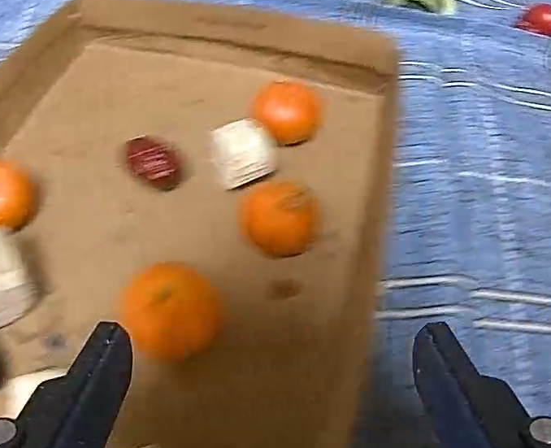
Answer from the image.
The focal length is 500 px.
Estimate, in the real 3D scene, the distance from the spot at pixel (384, 116) to the spot at pixel (343, 283). Use millimetres.
Answer: About 101 millimetres.
Estimate, in the real 3D scene, the distance from the spot at pixel (416, 282) to the spot at pixel (216, 76). Use millimetres.
Answer: About 165 millimetres.
Estimate, in the real 3D scene, the distance from the spot at pixel (71, 272) to the spot at pixel (212, 258). Use millimetres.
Answer: About 62 millimetres.
Work out which of the spot at pixel (71, 272) and the spot at pixel (462, 419) is closer to the camera.
Answer: The spot at pixel (462, 419).
I want to know how far the spot at pixel (343, 283) is from the camera. Use millimetres.
Answer: About 208 millimetres.
